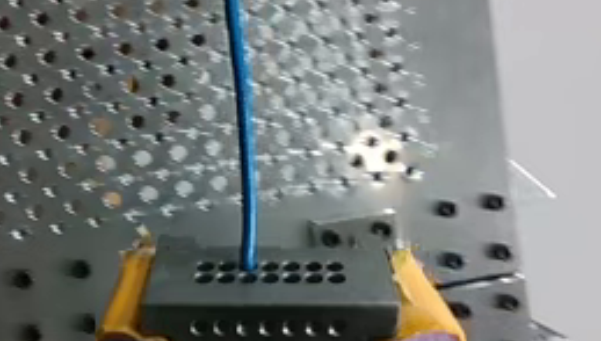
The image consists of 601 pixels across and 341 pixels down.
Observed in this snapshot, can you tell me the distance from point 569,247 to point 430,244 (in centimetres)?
11.0

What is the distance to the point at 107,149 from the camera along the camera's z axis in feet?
1.220

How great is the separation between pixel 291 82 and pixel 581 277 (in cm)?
23.6

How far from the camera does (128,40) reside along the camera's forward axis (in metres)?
0.372

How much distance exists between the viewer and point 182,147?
0.382 metres

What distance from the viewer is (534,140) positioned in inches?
17.67

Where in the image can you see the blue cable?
[240, 89]

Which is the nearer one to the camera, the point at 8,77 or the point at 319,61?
the point at 8,77

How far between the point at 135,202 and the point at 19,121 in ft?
0.244

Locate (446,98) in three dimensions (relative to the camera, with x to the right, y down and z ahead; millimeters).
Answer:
(85, -42, 412)

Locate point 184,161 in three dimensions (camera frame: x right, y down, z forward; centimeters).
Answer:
(-6.4, -0.5, 38.1)

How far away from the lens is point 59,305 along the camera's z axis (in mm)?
371

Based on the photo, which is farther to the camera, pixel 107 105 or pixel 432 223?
pixel 432 223

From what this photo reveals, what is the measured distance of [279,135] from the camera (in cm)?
39.3

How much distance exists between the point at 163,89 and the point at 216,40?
4.0cm

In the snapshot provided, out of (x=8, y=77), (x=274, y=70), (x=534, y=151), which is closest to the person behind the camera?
(x=8, y=77)

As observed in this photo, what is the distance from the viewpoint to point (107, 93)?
1.216ft

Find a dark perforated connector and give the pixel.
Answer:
(272, 305)

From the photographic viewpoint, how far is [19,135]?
364 millimetres
